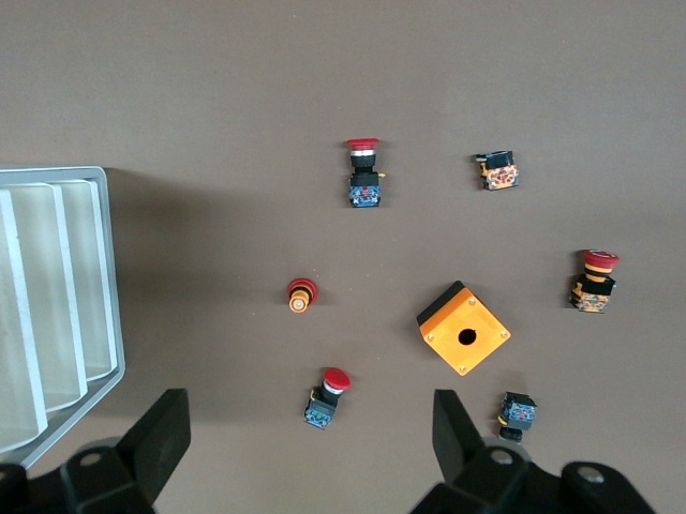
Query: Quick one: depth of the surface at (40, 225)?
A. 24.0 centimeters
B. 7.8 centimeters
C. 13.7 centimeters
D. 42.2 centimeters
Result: D. 42.2 centimeters
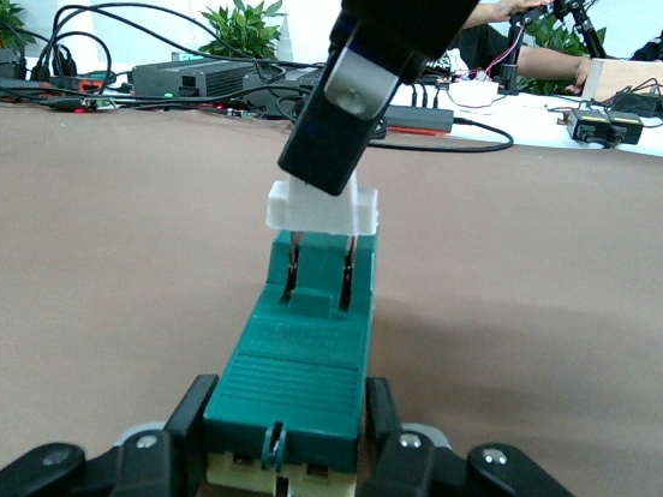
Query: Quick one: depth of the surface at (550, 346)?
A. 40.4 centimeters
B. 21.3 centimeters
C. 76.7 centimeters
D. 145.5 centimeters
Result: B. 21.3 centimeters
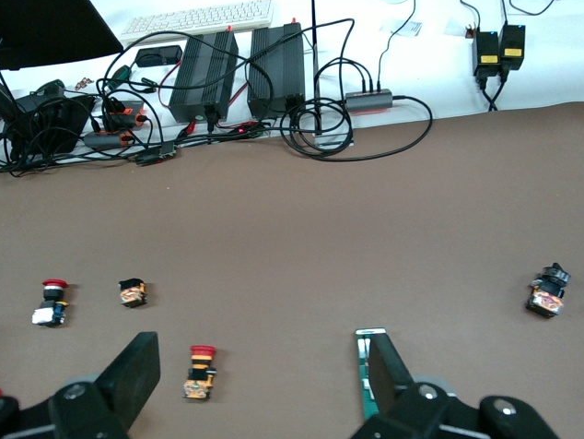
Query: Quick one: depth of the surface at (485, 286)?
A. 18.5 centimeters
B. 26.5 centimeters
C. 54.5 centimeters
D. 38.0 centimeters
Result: C. 54.5 centimeters
